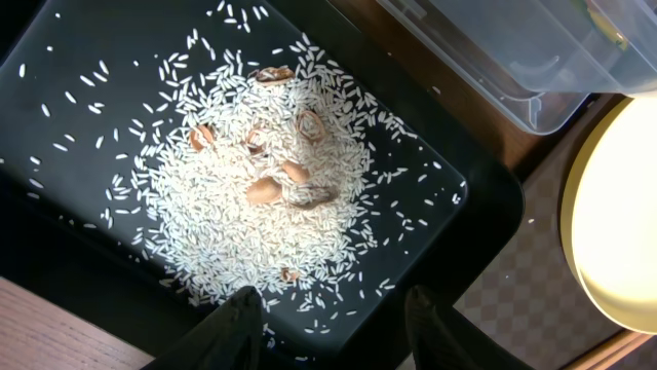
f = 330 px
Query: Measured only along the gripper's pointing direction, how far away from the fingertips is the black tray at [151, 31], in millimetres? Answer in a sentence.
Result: The approach depth from the fingertips to the black tray at [151, 31] is about 116 millimetres.
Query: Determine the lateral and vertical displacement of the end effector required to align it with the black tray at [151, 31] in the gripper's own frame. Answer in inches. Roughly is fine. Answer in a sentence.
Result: In gripper coordinates, pointing the fingers straight at the black tray at [151, 31] calls for a shift of 4 inches left and 3 inches up.
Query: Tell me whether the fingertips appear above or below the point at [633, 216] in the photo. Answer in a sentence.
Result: In the photo, the fingertips are below the point at [633, 216].
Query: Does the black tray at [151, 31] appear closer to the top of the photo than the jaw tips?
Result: Yes.
